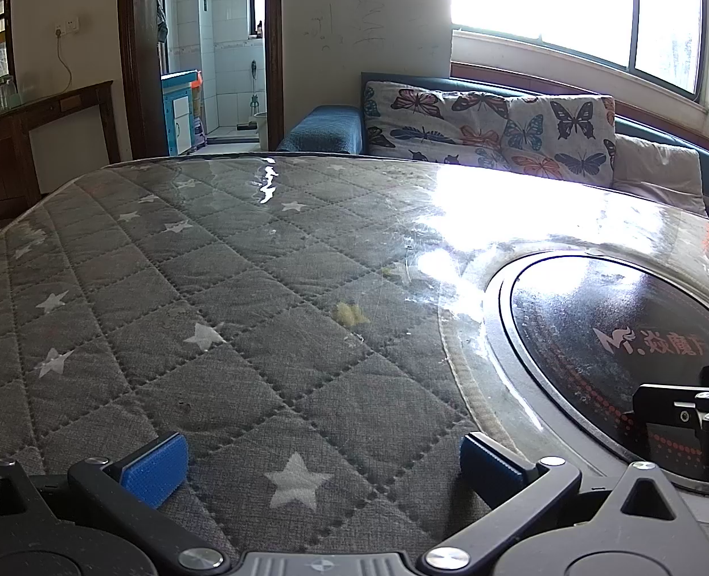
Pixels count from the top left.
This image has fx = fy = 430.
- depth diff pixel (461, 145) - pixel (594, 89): -1.6 feet.
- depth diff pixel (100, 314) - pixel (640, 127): -4.9 feet.
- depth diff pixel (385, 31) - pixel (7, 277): 4.8 feet.
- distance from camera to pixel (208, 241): 1.0 feet.
